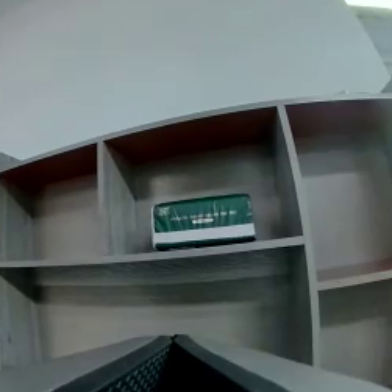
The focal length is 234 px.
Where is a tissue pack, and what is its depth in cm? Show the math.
Position in the image: (202, 217)
Endpoints: (152, 227), (252, 216)
Size in the image = sqrt((252 - 152)^2 + (227 - 216)^2) = 101 px
Physical size: about 16.0 cm
Distance from the camera = focal length * physical size / size in the image = 234 * 16.0 / 101 = 37.1 cm
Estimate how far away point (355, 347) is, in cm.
36.6
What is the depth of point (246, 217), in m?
0.351
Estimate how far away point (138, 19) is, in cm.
58.9
